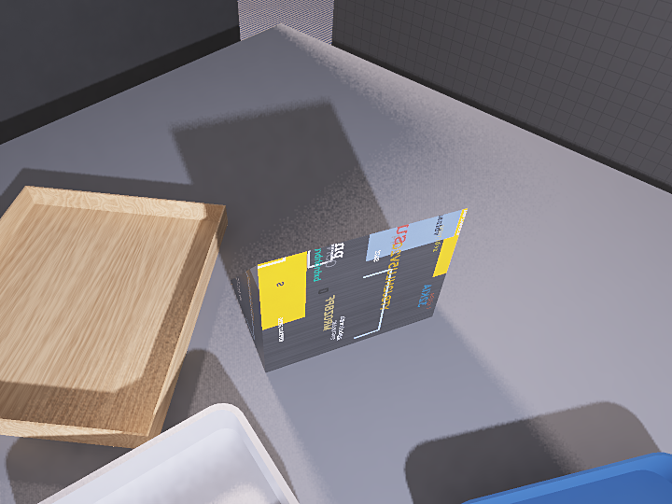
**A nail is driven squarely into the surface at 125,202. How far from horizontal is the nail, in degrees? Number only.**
0

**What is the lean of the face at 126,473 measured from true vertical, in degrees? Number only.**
0

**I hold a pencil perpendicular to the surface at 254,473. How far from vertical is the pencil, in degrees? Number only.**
0

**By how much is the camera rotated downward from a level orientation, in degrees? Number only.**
47

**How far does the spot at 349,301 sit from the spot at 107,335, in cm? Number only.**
19.4

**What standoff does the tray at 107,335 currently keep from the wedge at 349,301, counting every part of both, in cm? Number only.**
1.8

